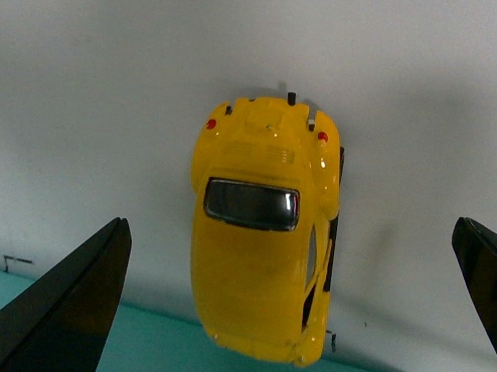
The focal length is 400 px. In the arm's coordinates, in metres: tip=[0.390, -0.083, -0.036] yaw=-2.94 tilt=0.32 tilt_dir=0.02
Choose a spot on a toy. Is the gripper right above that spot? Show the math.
Toy: pixel (264, 242)
Spot straight below the gripper: (284, 220)
Error right in the image ≈ -0.003 m
Error up in the image ≈ 0.000 m
Image right, in the arm's axes = (cos(yaw), sin(yaw)) = (cos(-2.94), sin(-2.94)) = (-0.980, -0.200)
Image up, in the arm's axes = (-sin(yaw), cos(yaw)) = (0.200, -0.980)
Move = error right * image right + error up * image up = -0.003 * (-0.980, -0.200) + 0.000 * (0.200, -0.980) = (0.003, 0.001) m
New position = tip + move = (0.390, -0.083) + (0.003, 0.001) = (0.393, -0.082) m
Length of the move = sqrt(0.003^2 + 0.001^2) = 0.003 m
Lined up (within 0.02 m)? 0.003 < 0.02, so yes
